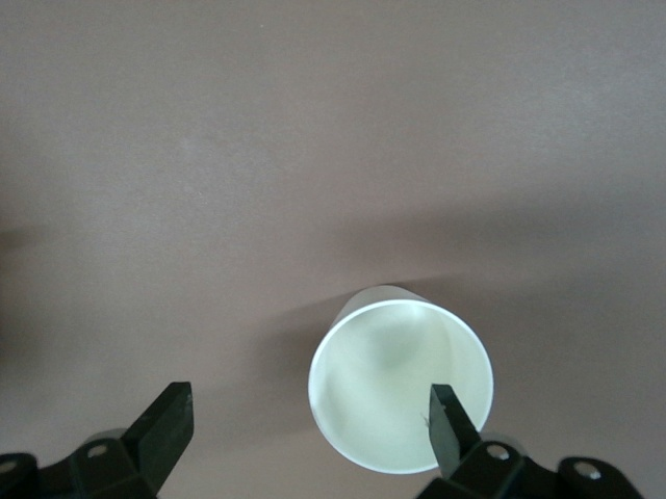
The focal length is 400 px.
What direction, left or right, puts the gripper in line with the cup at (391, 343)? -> right
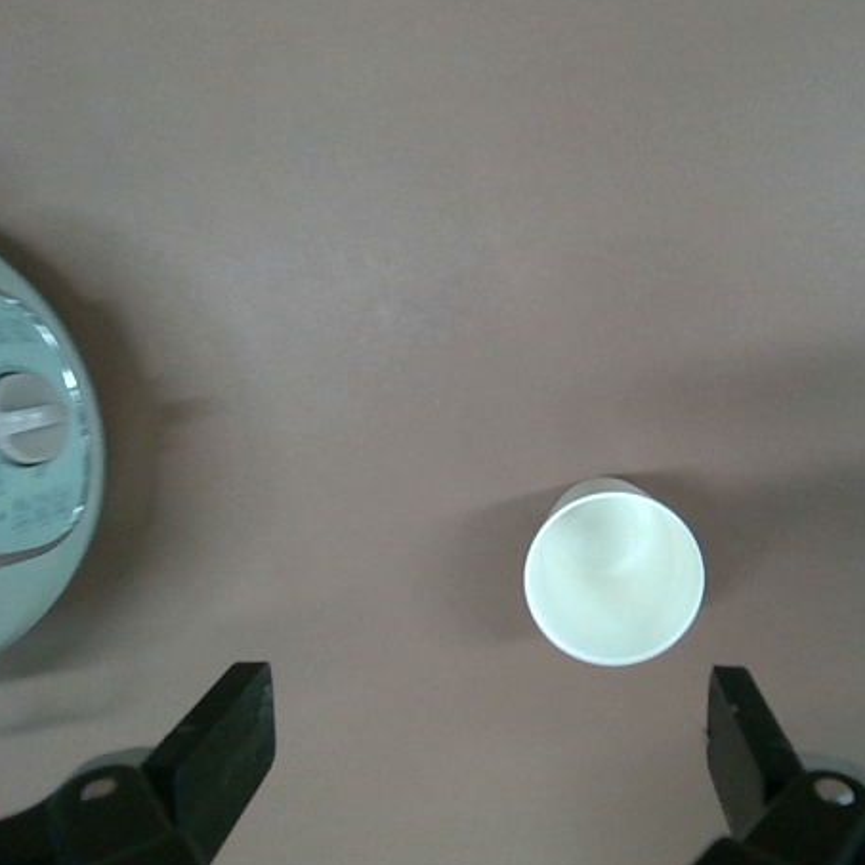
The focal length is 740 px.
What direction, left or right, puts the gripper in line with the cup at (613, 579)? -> right
